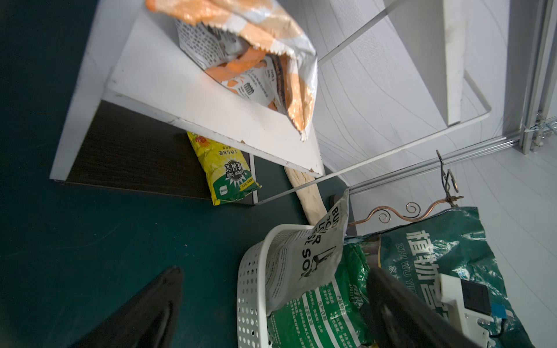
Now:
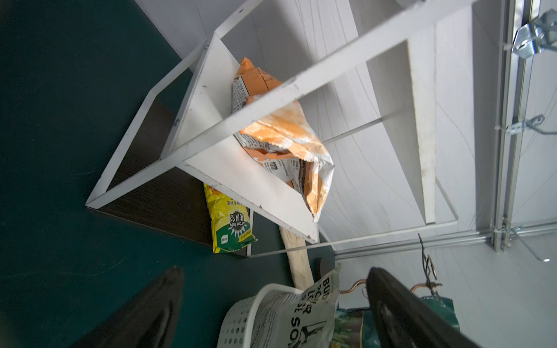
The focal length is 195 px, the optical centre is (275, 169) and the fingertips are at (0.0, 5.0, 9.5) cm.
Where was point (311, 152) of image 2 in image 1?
[281, 40]
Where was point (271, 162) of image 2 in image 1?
[245, 85]
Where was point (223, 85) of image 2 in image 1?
out of view
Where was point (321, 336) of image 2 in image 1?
[330, 260]
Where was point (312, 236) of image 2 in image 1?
[315, 169]
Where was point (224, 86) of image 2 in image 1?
out of view
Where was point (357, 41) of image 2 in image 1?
out of view
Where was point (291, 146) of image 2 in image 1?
[245, 28]
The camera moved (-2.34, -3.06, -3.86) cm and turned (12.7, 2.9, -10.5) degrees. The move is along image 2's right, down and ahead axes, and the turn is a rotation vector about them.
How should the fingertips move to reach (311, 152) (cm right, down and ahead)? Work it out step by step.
In image 1: (281, 40)
Lens distortion: small
Corrected for the turn = (281, 40) rotated by (-12.7, -2.9, 10.5) degrees = (288, 97)
Shift in y = 97 - 152 = -55 px
Pixels from centre = 97 - 169 = -72 px
Depth = (focal length × move down - pixels from centre × move ahead) / shift = (195 × (-3.06) - (-72) × (-3.86)) / (-55) = (-596.7 - 277.92) / (-55) = -874.62 / (-55) = 15.9 cm
Right of the camera = (x - centre x) × depth / focal length = (311 - 275) × 15.9 / 195 = 2.9 cm
Down from the camera = (y - centre y) × depth / focal length = (152 - 169) × 15.9 / 195 = -1.4 cm
From the fingertips = (right, down, depth) - fingertips = (2.9, -1.4, 15.9) - (0.0, 5.0, 9.5) = (2.9, -6.4, 6.4) cm
If I closed now, would that point be between the fingertips? no
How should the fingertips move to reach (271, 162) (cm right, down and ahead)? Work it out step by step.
In image 1: (245, 85)
Lens distortion: small, but non-square pixels can throw off triangulation
Depth by eye ≈ 23.5 cm
Right of the camera = (x - centre x) × depth / focal length = (271 - 275) × 23.5 / 195 = -0.5 cm
Down from the camera = (y - centre y) × depth / focal length = (162 - 169) × 23.5 / 195 = -0.8 cm
From the fingertips = (right, down, depth) - fingertips = (-0.5, -0.8, 23.5) - (0.0, 5.0, 9.5) = (-0.5, -5.8, 14.0) cm
If I closed now, would that point be between the fingertips? no
